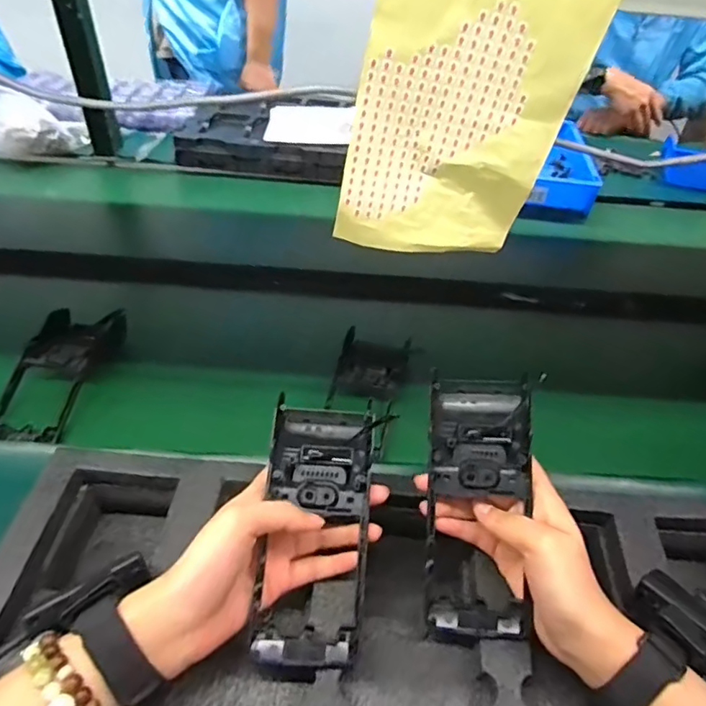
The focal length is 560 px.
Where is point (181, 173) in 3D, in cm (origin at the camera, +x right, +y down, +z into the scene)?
(-30.5, -33.1, 104.3)

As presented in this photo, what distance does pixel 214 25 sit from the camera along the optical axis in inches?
50.45

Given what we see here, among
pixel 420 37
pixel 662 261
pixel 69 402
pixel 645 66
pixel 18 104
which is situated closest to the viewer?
pixel 420 37

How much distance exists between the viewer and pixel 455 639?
0.397m

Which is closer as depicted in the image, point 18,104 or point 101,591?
point 101,591

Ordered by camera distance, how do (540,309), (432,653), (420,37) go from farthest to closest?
1. (540,309)
2. (432,653)
3. (420,37)

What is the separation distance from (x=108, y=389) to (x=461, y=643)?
43.9 centimetres

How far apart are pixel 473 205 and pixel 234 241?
64.7 cm

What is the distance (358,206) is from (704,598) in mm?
441

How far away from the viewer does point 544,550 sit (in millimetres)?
348

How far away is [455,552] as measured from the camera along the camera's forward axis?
0.466 meters

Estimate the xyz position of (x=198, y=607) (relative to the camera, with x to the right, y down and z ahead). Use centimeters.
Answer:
(-8.8, 14.8, 34.2)

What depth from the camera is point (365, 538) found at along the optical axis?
0.387 meters

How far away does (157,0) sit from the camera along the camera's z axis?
129.8cm

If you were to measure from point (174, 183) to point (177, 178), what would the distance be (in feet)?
0.038

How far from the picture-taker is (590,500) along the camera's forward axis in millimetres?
454

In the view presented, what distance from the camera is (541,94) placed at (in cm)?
31.5

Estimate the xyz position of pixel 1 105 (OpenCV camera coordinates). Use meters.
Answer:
(-0.603, -0.434, 1.010)

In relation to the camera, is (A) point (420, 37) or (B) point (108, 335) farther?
(B) point (108, 335)

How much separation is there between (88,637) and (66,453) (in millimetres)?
179

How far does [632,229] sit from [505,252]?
0.708 feet

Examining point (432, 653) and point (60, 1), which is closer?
point (432, 653)

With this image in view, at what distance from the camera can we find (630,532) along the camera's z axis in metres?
0.434
